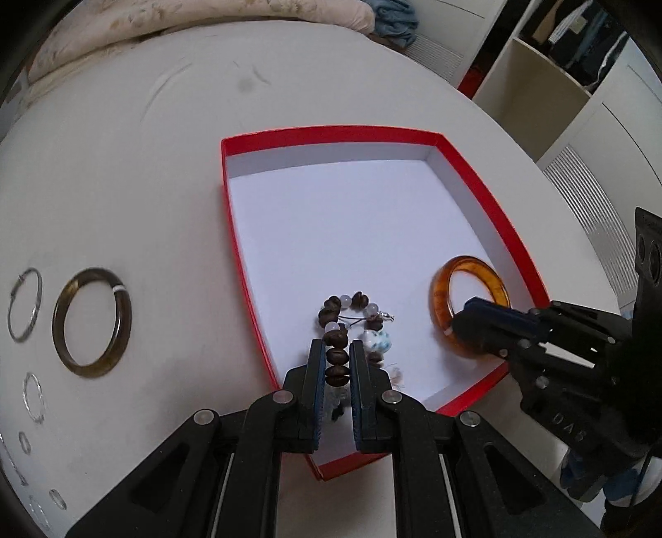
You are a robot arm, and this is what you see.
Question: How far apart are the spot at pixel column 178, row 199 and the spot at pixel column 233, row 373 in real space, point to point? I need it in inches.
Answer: Straight line: 5 inches.

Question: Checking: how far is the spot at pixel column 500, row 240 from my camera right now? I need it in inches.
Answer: 7 inches or so.

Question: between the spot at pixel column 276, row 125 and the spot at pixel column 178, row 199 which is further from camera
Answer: Probably the spot at pixel column 276, row 125.

